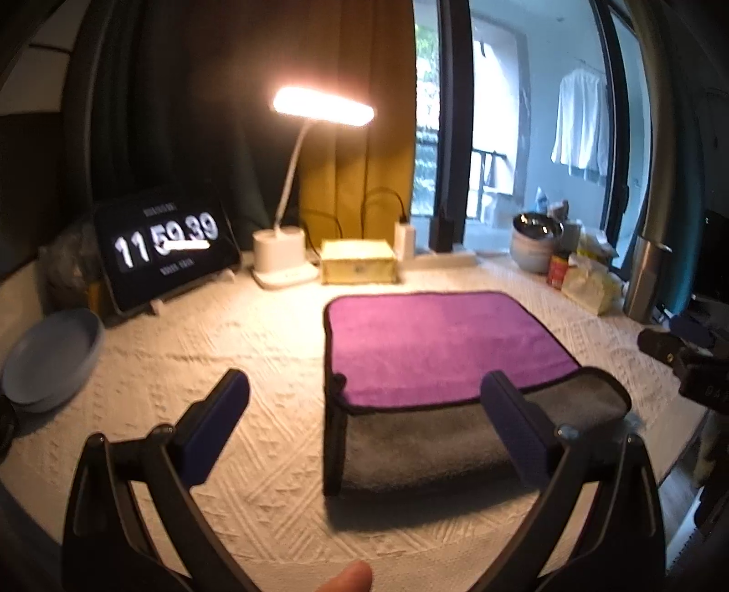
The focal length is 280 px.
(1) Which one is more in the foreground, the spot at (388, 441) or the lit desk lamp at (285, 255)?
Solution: the spot at (388, 441)
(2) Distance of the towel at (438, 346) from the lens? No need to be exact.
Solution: ~30 centimeters
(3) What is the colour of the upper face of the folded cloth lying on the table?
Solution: Purple.
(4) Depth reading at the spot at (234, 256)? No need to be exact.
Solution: ~47 centimeters
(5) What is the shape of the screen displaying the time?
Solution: The screen is rectangular.
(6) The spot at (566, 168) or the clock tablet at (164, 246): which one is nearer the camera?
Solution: the clock tablet at (164, 246)
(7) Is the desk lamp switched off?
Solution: No, it is lit.
